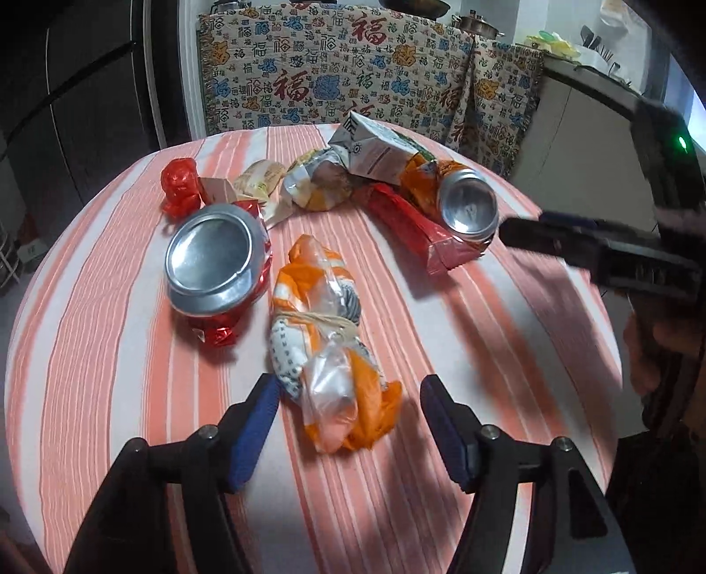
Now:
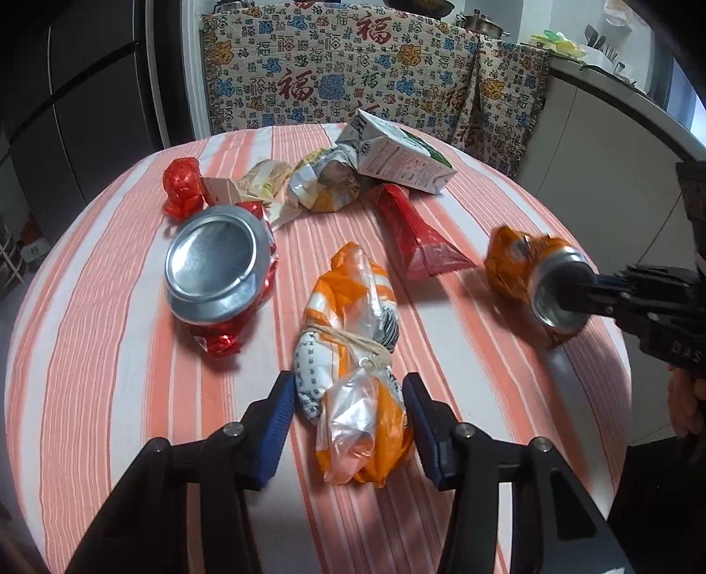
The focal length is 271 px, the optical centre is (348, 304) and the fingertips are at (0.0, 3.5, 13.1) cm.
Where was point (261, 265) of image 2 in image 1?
[256, 261]
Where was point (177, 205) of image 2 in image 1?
[174, 204]
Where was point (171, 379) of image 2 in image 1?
[170, 370]
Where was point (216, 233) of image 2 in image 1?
[213, 230]
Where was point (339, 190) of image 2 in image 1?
[331, 190]
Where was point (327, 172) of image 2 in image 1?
[320, 172]
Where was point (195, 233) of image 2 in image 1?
[194, 231]
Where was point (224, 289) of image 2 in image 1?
[221, 284]
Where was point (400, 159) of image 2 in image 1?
[391, 159]
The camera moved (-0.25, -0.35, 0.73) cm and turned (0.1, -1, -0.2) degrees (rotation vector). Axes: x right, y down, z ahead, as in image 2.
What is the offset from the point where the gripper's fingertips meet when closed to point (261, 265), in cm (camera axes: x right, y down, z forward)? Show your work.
In image 1: (256, 261)
Lens distortion: small
Corrected for the turn = (256, 261) rotated by (-0.1, 1, 0.2) degrees = (261, 261)
Shift in y = 261 - 265 = -4 px, too small to triangulate
Estimated depth ≈ 12.3 cm
Right of the camera ≈ -4.1 cm
Down from the camera ≈ -1.8 cm
Offset = (right, down, depth) - fingertips = (-4.1, -1.8, 12.3) - (0.0, 3.5, 13.1) = (-4.1, -5.3, -0.8) cm
Is that point where the fingertips would close? no
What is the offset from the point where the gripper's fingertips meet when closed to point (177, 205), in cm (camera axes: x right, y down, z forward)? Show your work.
In image 1: (174, 204)
Lens distortion: too large to triangulate
Estimated depth ≈ 18.8 cm
Right of the camera ≈ -14.7 cm
Down from the camera ≈ -8.5 cm
Offset = (right, down, depth) - fingertips = (-14.7, -8.5, 18.8) - (0.0, 3.5, 13.1) = (-14.7, -12.0, 5.7) cm
Is that point where the fingertips would close? no
